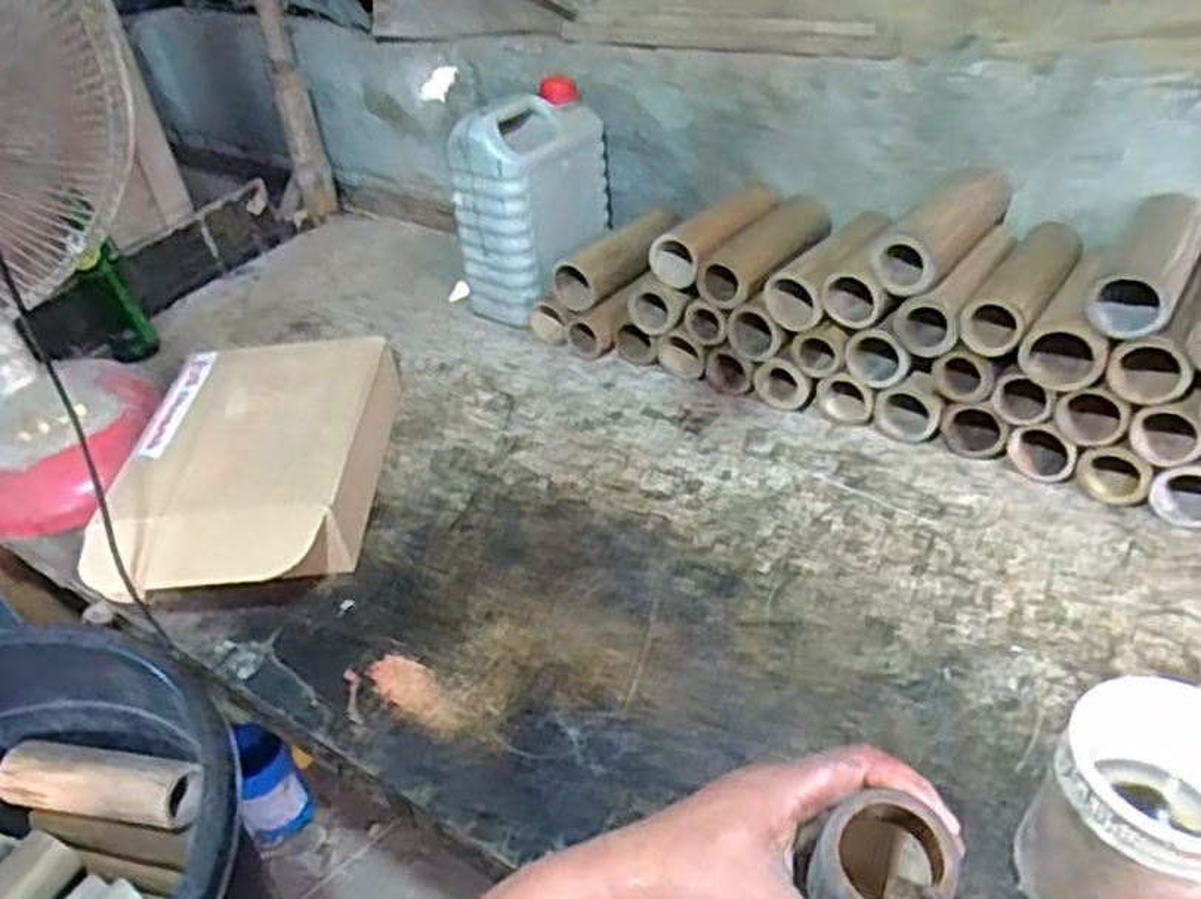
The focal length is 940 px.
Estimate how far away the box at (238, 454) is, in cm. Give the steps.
Edges: (85, 527), (367, 525)
Real span ≈ 25.4 cm
Apparent span = √((367 − 85)² + (527 − 525)²) = 282 px
Depth = focal length × real span ÷ apparent span = 940 × 25.4 ÷ 282 = 84.7 cm
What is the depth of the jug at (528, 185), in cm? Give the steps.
Edges: (497, 102), (526, 326)
Real span ≈ 25.9 cm
Apparent span = √((526 − 497)² + (326 − 102)²) = 226 px
Depth = focal length × real span ÷ apparent span = 940 × 25.9 ÷ 226 = 107.7 cm
